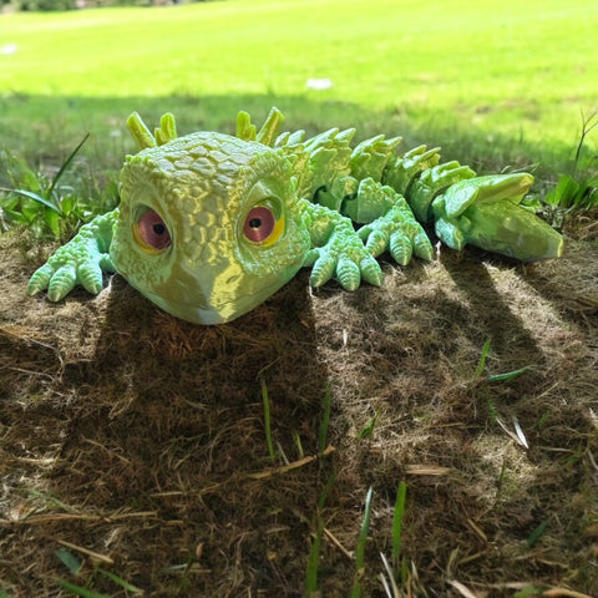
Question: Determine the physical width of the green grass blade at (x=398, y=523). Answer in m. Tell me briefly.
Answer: I'd estimate 0.003 m.

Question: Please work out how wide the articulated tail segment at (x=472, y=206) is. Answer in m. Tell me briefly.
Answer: Approximately 0.035 m.

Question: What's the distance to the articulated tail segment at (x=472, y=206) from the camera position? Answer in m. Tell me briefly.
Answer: About 0.395 m from the camera.

